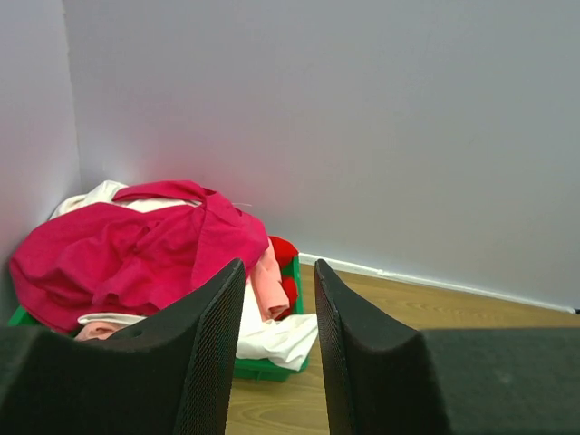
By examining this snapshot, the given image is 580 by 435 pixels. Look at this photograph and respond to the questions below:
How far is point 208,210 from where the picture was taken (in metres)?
0.503

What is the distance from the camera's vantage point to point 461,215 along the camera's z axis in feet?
2.305

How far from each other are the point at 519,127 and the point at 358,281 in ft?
1.314

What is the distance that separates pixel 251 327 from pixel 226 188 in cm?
27.8

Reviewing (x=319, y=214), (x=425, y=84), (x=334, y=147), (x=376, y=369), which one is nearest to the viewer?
(x=376, y=369)

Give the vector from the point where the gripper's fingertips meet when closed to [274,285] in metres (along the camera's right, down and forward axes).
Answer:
(-0.022, 0.082, 0.408)

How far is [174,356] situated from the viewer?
0.207 ft

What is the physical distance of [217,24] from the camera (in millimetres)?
496

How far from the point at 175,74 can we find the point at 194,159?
0.468 ft

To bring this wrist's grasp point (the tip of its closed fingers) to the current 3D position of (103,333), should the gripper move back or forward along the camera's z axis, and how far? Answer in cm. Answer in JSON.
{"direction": "forward", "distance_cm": 26.7}

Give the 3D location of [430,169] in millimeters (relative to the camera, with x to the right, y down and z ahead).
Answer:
(249, -96, 639)

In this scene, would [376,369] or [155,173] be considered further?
[155,173]

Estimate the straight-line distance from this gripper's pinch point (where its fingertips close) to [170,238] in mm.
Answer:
380

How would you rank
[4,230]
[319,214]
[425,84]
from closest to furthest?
[4,230] → [425,84] → [319,214]

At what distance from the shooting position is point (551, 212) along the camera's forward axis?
703 mm

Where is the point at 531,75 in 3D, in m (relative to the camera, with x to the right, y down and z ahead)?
(0.370, -0.226, 0.543)

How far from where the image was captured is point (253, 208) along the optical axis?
68.7 cm

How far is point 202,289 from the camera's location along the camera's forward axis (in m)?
0.107

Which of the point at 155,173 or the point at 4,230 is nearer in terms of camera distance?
the point at 4,230

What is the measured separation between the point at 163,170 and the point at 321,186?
0.287m

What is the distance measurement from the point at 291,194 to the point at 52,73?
40.8 cm

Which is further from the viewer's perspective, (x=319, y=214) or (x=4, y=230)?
(x=319, y=214)

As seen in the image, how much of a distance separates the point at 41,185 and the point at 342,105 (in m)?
0.470

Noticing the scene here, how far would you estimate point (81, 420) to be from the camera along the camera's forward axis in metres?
0.042

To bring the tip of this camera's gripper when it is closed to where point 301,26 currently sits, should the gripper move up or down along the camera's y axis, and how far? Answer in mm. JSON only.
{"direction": "up", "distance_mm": 295}

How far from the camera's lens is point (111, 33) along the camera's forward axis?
1.639 ft

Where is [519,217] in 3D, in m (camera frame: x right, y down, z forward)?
(0.458, -0.010, 0.708)
